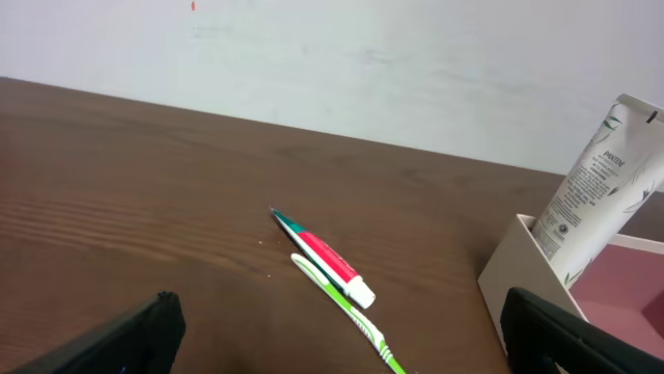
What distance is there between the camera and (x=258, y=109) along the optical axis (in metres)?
0.604

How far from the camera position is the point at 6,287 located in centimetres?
25.7

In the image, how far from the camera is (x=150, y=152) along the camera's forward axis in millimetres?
458

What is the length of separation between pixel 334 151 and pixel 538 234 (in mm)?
343

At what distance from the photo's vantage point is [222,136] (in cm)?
53.6

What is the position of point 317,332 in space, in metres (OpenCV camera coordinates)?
(-0.014, 0.119, 0.276)

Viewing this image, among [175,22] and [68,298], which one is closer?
[68,298]

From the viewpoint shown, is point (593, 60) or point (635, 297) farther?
point (593, 60)

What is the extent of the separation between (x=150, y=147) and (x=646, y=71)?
806 millimetres

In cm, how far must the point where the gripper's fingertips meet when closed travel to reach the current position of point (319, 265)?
22.9

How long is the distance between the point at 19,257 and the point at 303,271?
0.241 metres

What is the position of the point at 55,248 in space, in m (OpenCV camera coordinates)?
(-0.247, 0.054, 0.295)

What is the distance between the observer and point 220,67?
0.565m

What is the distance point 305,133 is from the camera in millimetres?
604

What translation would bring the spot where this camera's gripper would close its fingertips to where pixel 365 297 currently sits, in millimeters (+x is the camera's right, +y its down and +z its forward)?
(29, 64, 206)

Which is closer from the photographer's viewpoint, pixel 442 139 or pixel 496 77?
pixel 496 77

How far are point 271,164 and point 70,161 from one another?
245 mm

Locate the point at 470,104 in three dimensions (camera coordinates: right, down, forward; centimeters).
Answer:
(24.1, -14.8, 59.7)

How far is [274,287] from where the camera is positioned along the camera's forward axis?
1.006 feet

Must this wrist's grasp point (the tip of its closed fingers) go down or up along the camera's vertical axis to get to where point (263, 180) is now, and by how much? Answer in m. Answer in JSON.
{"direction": "up", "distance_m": 0.044}

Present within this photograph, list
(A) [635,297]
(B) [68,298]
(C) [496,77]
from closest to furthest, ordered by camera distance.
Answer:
1. (B) [68,298]
2. (A) [635,297]
3. (C) [496,77]

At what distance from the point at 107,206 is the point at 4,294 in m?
0.119

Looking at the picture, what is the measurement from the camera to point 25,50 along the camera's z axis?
1.805 ft

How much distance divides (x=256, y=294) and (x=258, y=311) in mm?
18

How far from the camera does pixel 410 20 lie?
0.526m

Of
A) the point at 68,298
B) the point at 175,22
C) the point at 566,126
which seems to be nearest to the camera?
the point at 68,298

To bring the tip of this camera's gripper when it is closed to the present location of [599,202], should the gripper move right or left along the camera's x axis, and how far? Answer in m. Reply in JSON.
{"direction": "right", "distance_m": 0.202}
